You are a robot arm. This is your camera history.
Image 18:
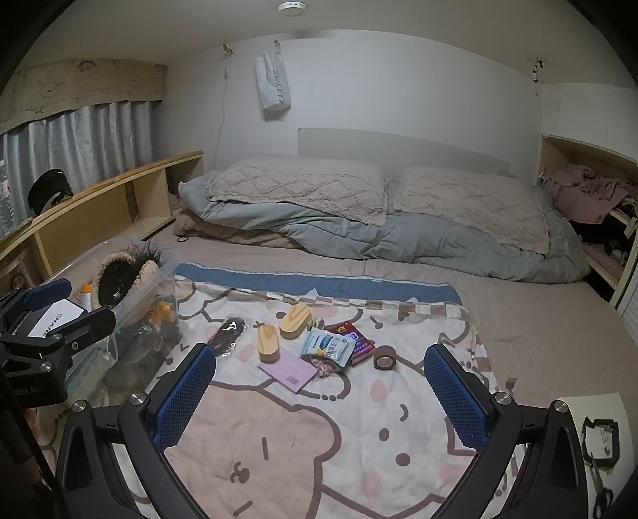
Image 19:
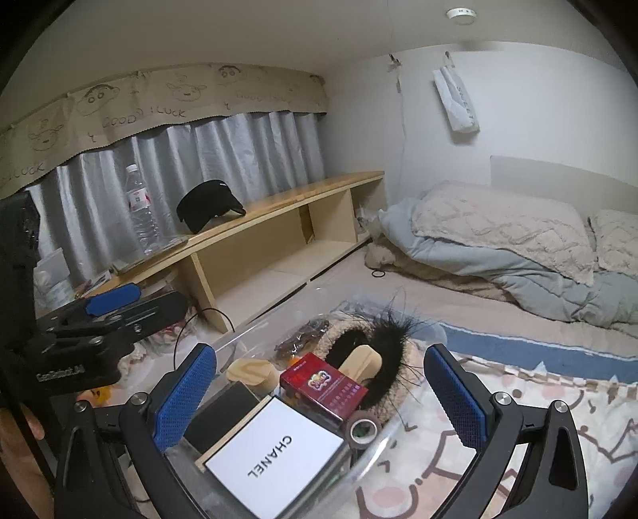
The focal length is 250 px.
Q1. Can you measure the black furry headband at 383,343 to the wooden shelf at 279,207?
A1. Around 531 mm

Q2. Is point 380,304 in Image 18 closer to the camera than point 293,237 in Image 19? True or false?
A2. True

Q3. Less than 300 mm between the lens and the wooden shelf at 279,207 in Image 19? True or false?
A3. False

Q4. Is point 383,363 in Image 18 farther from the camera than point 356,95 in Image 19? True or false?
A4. False

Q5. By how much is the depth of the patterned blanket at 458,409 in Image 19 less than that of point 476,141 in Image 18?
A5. 882 mm

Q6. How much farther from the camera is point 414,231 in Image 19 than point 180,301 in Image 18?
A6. 213 mm

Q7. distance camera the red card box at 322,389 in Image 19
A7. Around 250 mm

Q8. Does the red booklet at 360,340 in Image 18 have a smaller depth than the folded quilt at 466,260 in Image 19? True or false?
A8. True

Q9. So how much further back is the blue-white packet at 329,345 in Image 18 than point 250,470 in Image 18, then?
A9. Around 184 mm

